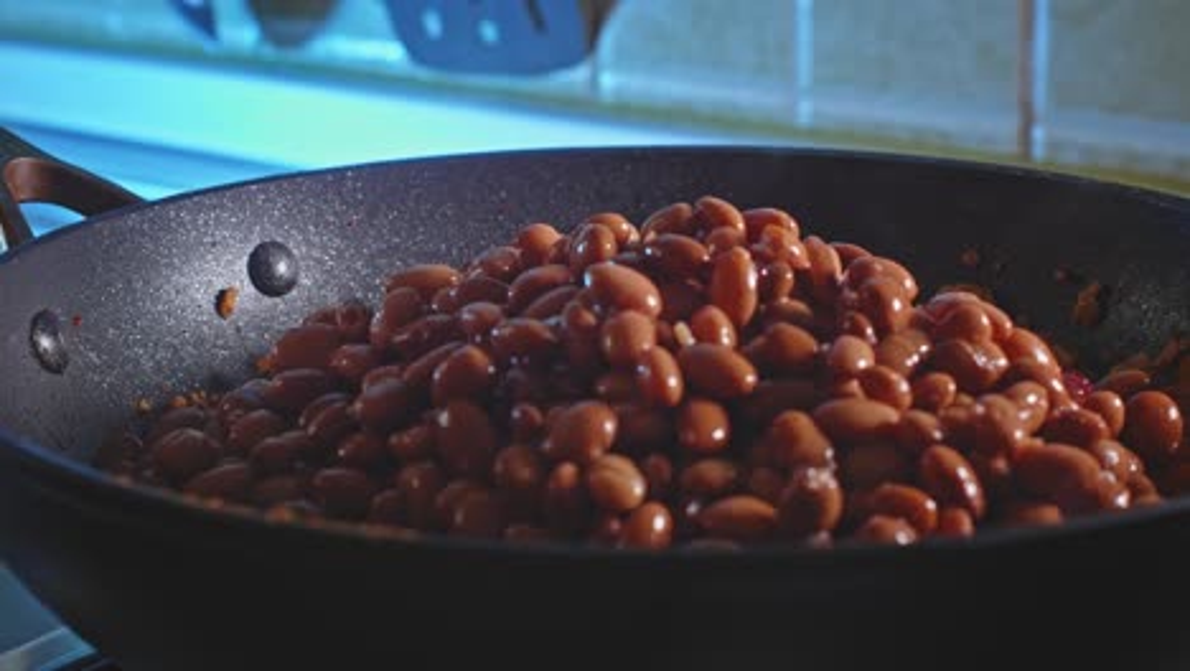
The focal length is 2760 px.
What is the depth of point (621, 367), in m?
0.444
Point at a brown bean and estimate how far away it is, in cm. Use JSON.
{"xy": [1059, 476], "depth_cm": 43.5}
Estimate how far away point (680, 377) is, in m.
0.440
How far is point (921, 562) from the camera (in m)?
0.374
